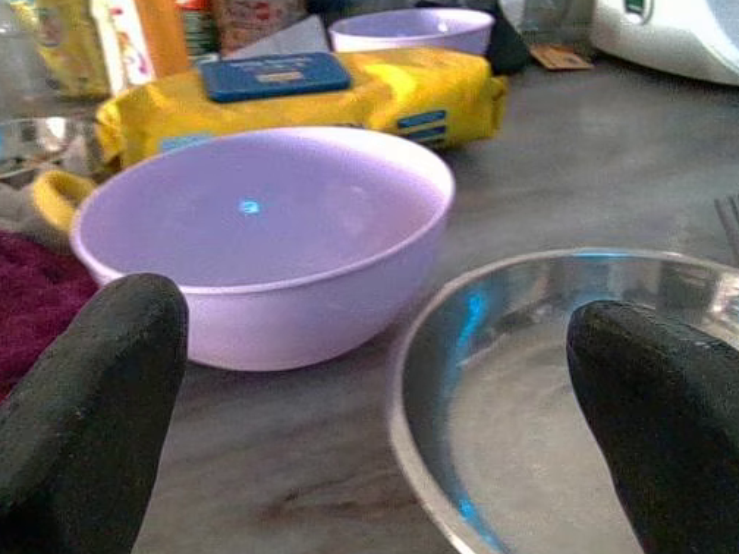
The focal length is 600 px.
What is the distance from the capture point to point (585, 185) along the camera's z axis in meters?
0.351

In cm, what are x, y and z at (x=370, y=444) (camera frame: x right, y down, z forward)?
(0.0, 5.4, 19.2)

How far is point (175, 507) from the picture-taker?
177mm

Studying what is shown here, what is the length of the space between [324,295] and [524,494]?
0.080 m

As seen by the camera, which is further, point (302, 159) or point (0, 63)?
point (0, 63)

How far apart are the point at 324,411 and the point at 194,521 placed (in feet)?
0.179

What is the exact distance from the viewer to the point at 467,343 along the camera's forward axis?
20.9 cm

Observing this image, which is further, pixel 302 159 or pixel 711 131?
pixel 711 131

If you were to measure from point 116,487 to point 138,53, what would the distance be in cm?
43.3

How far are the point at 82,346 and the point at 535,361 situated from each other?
0.554 ft

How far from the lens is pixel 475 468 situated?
17.6cm

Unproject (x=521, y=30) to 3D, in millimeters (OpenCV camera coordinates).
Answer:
(154, -252, 614)

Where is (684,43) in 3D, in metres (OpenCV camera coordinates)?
(0.231, -0.173, 0.448)

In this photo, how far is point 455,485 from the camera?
0.169m

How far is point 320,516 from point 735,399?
0.131 metres

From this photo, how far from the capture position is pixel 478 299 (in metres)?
0.218

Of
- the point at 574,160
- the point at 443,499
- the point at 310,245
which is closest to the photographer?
the point at 443,499

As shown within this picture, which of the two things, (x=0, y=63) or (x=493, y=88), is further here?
(x=0, y=63)

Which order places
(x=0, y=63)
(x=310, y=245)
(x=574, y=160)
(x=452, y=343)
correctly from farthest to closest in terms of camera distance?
(x=0, y=63) > (x=574, y=160) > (x=310, y=245) > (x=452, y=343)

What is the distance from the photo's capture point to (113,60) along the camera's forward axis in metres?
0.508

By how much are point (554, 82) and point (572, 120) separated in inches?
4.04

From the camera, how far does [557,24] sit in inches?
24.83

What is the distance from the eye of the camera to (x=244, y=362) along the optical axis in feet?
0.646
